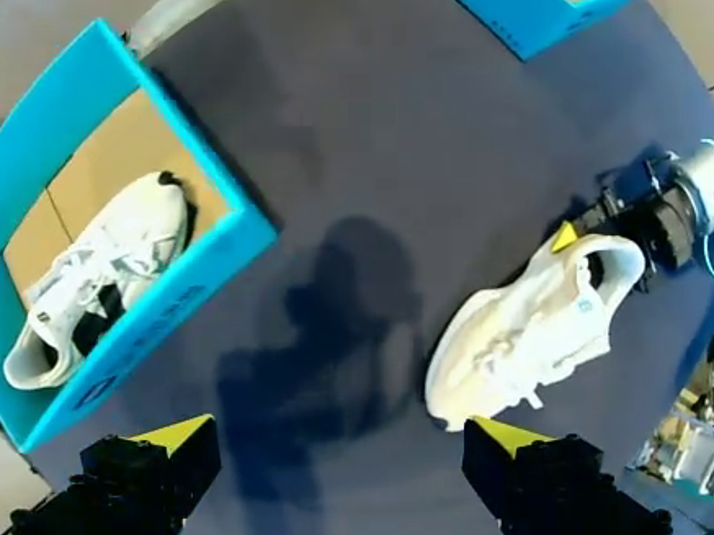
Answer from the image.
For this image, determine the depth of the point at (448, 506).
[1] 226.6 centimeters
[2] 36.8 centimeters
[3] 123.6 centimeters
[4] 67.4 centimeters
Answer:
[2]
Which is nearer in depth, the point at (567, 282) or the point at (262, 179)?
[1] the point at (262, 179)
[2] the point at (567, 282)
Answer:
[2]
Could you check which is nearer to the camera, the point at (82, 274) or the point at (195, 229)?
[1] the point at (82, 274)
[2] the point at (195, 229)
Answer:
[1]
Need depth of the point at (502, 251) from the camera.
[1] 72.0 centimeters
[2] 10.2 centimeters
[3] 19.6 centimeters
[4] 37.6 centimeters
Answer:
[4]
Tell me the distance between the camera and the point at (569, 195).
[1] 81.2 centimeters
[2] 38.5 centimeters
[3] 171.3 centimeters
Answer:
[2]
